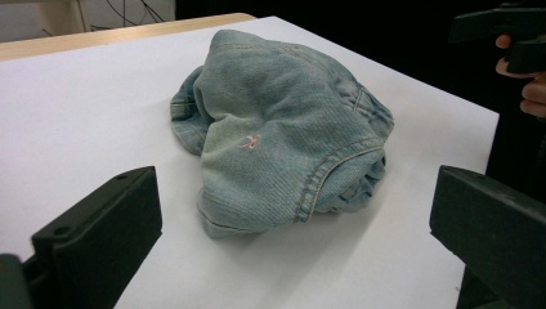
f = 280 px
Out of the point at column 175, row 151 and the point at column 309, row 292, which one is the farther away?
Answer:
The point at column 175, row 151.
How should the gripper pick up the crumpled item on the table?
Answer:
Pinch a raised fold of fabric.
Quick one: depth of the denim at pixel column 283, row 143?
Answer:
0.196 metres.
From where the camera sits, does the point at column 390, row 125 lie nearer than the point at column 256, row 31?
Answer:
Yes.
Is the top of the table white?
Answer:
Yes, it's white.
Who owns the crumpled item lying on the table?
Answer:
I can't tell from the photo who owns it.
